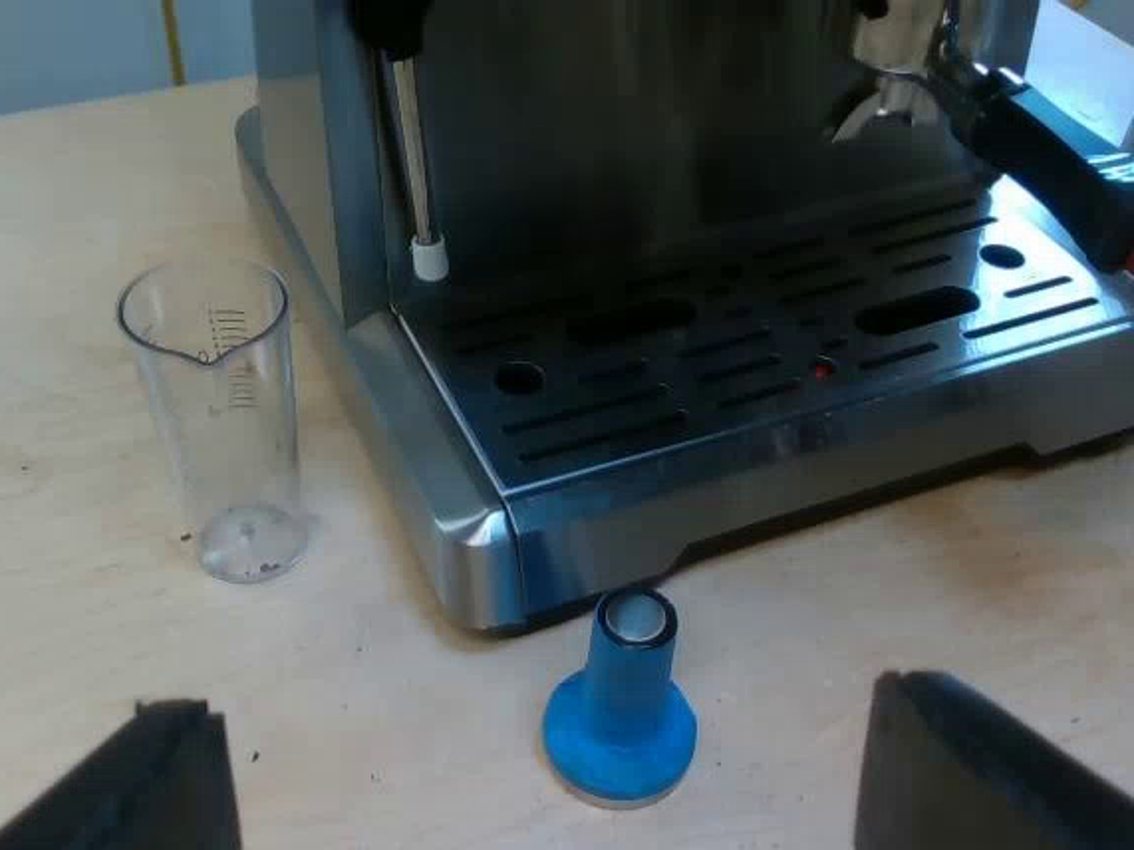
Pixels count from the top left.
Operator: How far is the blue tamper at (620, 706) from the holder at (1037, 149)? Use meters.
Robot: 0.214 meters
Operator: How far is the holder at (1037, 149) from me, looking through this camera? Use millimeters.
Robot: 375 millimeters
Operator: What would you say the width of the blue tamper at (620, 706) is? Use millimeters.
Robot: 45 millimeters
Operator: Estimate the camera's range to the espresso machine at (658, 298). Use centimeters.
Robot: 48.5 centimeters
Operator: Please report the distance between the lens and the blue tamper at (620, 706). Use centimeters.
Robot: 36.7 centimeters
